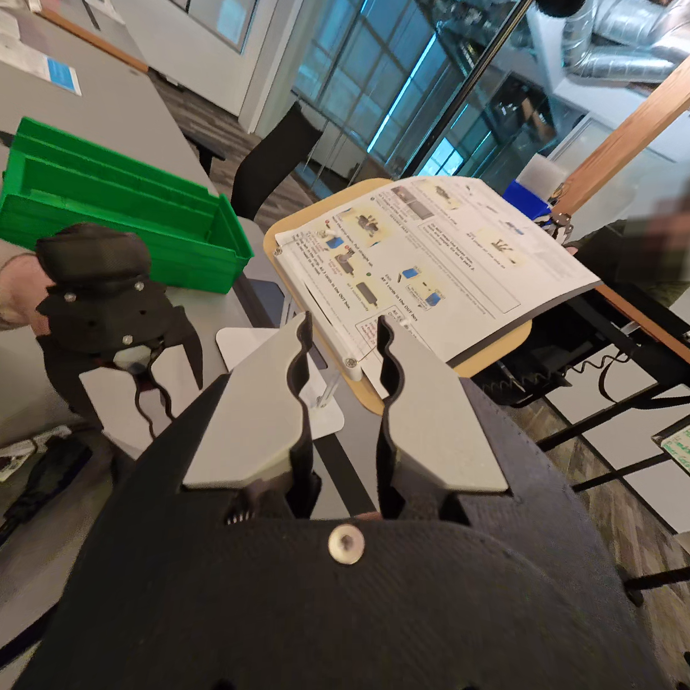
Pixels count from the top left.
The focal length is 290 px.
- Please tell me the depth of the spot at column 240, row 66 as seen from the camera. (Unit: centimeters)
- Around 410 cm
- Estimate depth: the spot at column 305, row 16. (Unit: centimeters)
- Around 385 cm
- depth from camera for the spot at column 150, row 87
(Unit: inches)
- Around 50 in
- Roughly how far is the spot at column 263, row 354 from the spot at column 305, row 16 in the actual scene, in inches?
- Around 227 in
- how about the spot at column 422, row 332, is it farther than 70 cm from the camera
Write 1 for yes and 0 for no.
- 0
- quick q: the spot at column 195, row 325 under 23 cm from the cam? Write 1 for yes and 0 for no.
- 0
